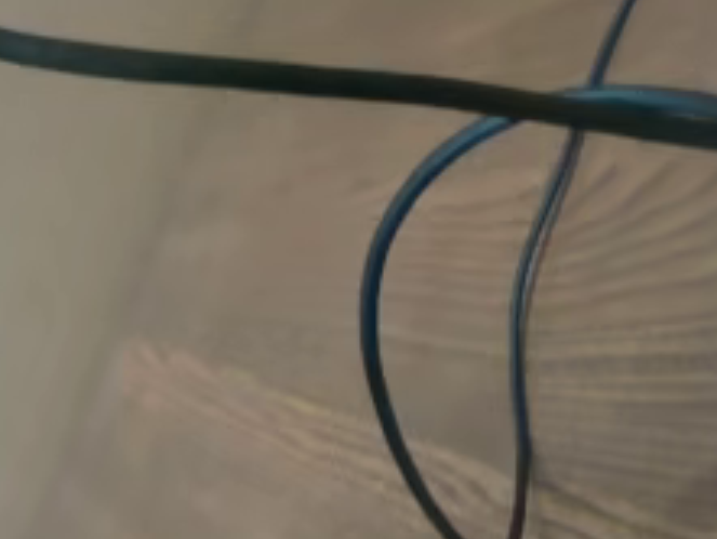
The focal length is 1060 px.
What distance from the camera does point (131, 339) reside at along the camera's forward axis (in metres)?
0.800

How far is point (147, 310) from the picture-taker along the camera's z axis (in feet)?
2.622

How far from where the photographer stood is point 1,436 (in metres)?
0.800

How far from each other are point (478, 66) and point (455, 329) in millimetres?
148

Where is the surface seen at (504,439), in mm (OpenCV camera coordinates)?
(53, 63, 388)

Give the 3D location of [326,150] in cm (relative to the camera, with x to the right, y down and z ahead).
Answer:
(-2.0, -7.1, 63.1)

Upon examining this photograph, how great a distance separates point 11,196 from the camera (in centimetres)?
79.1

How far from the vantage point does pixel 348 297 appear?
0.532m

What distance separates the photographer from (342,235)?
0.569 metres

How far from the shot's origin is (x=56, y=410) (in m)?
0.818

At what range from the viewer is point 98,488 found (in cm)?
73.1

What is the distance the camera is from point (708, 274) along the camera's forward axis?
13.32 inches

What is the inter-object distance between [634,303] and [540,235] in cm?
6.8

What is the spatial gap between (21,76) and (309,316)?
36.5 centimetres

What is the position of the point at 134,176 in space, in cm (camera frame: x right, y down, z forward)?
(-17.9, -7.3, 83.4)

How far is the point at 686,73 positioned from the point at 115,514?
46.6cm

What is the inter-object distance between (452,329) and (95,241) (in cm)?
45.5
